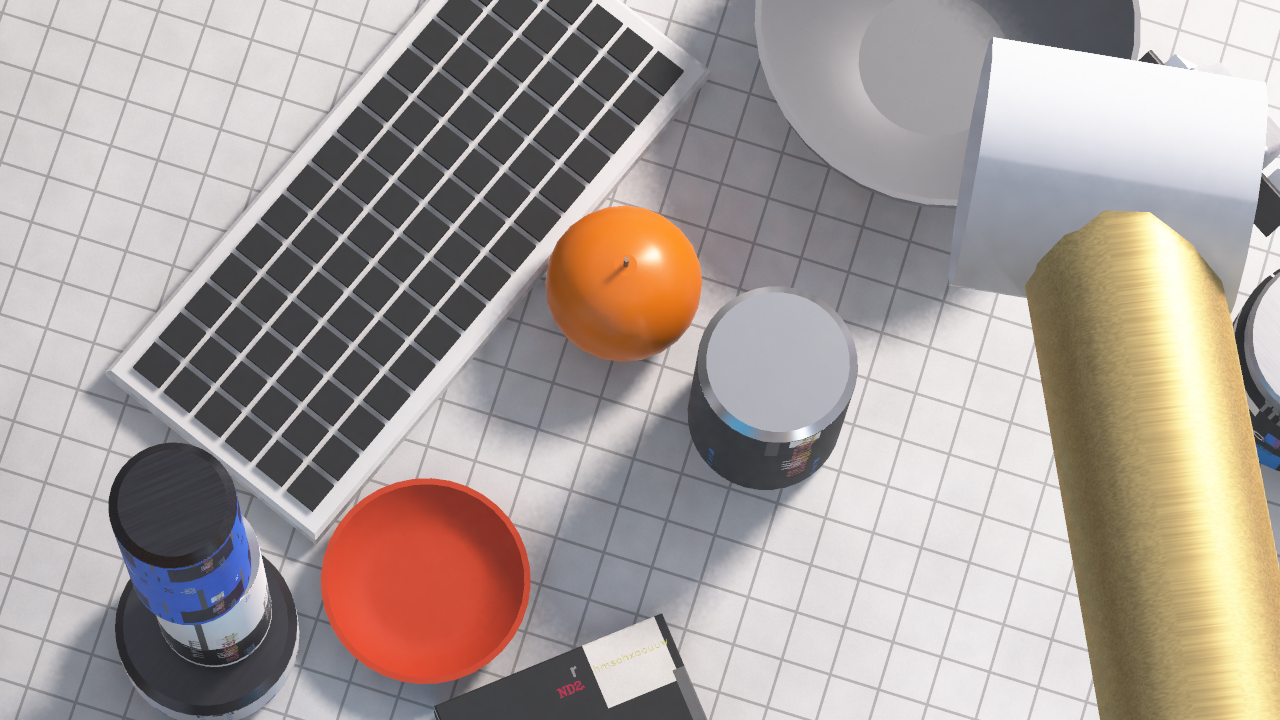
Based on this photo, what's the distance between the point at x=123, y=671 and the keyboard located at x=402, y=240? ~0.8 feet.
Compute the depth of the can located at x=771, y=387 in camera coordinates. ~7.1 feet.
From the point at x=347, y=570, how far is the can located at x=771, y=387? ~0.8 feet.
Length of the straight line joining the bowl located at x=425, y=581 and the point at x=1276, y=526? ~1.3 feet.
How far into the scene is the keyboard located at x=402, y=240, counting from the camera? ~7.4 feet.
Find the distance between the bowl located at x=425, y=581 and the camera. ~7.3 feet.
